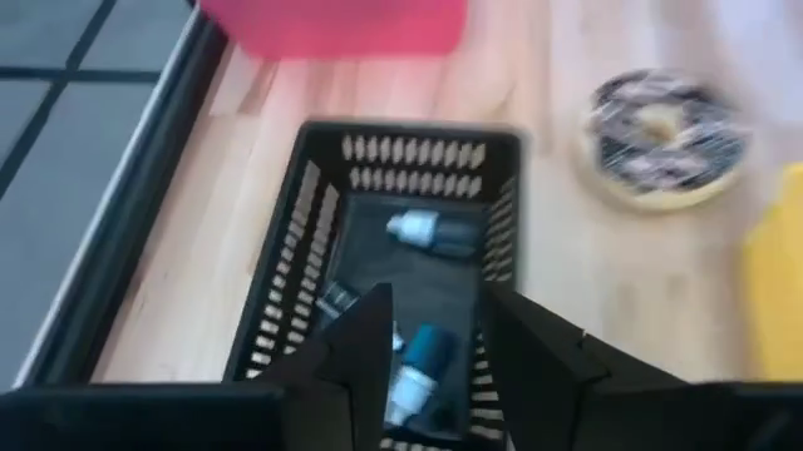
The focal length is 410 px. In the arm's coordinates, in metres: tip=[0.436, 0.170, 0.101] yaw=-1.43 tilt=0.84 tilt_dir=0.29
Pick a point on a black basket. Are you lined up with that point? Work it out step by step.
Black basket: pixel (369, 171)
Spot straight below the gripper: (458, 363)
Offset right in the image ~ -0.043 m
Offset up in the image ~ 0.102 m
Image right, in the arm's axes = (cos(yaw), sin(yaw)) = (cos(-1.43), sin(-1.43)) = (0.140, -0.990)
Image up, in the arm's axes = (-sin(yaw), cos(yaw)) = (0.990, 0.140)
Move = offset right * image right + offset up * image up = -0.043 * (0.140, -0.990) + 0.102 * (0.990, 0.140) = (0.095, 0.057) m
New position = tip + move = (0.436, 0.170) + (0.095, 0.057) = (0.531, 0.227) m
Length of the move = sqrt(0.095**2 + 0.057**2) = 0.111 m
Lined up (within 0.02 m)? 0.111 >= 0.02, so no
